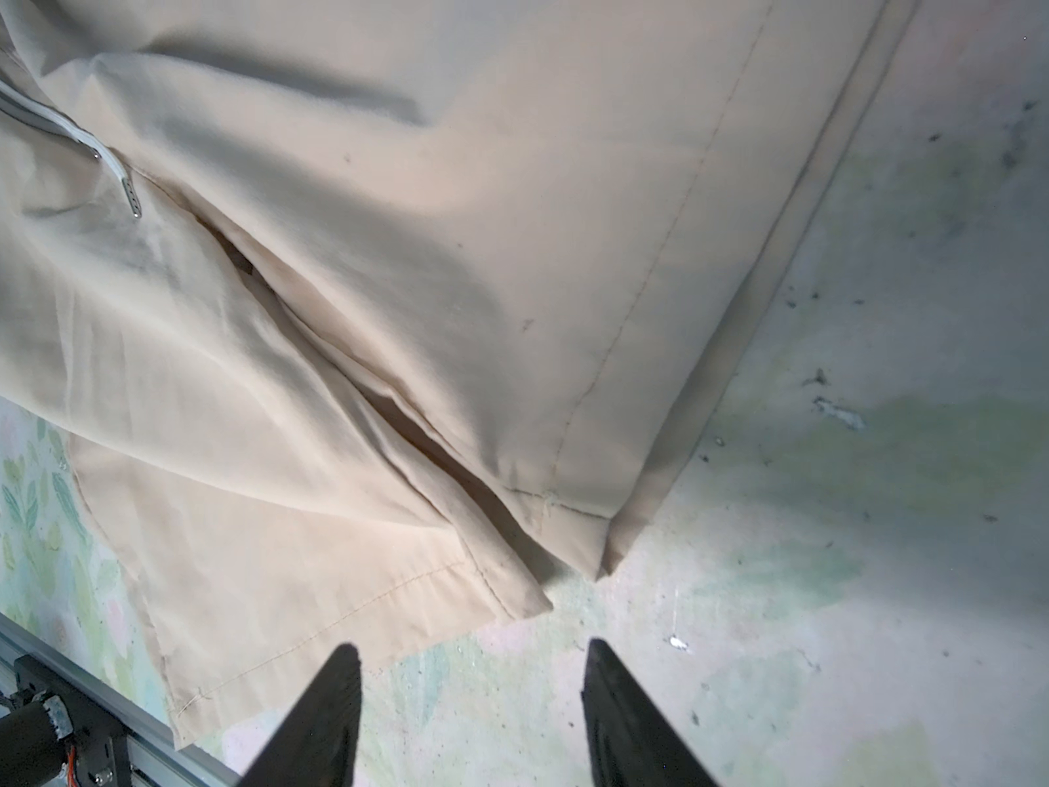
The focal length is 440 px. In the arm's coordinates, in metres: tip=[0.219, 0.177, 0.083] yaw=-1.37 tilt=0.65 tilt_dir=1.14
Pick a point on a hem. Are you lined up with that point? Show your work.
Hem: pixel (370, 605)
Where the gripper would land if it went straight down: (551, 558)
Error right in the image ≈ -0.087 m
Error up in the image ≈ -0.043 m
Image right, in the arm's axes = (cos(yaw), sin(yaw)) = (cos(-1.37), sin(-1.37)) = (0.199, -0.980)
Image up, in the arm's axes = (-sin(yaw), cos(yaw)) = (0.980, 0.199)
Move = error right × image right + error up × image up = -0.087 × (0.199, -0.980) + (-0.043) × (0.980, 0.199) = (-0.059, 0.077) m
Target = tip + move = (0.219, 0.177) + (-0.059, 0.077) = (0.160, 0.254) m
Distance to move = √((-0.059)² + 0.077²) = 0.097 m
Lined up (within 0.02 m)? 0.097 ≥ 0.02, so no
